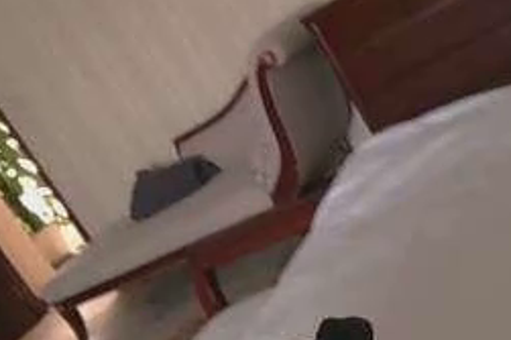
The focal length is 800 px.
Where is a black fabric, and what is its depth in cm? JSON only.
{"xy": [161, 186], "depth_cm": 400.4}
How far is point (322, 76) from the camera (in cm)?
350.1
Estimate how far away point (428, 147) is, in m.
1.460
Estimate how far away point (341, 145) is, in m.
3.784
